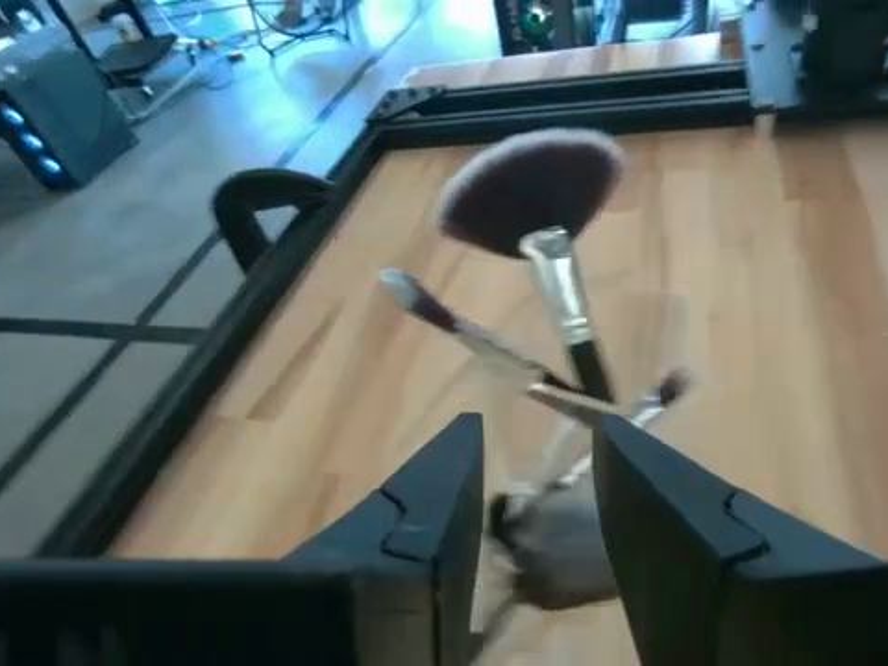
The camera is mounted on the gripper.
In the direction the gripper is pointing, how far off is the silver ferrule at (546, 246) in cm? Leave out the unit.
12.7
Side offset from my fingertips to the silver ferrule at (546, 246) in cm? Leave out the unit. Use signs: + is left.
-1.2
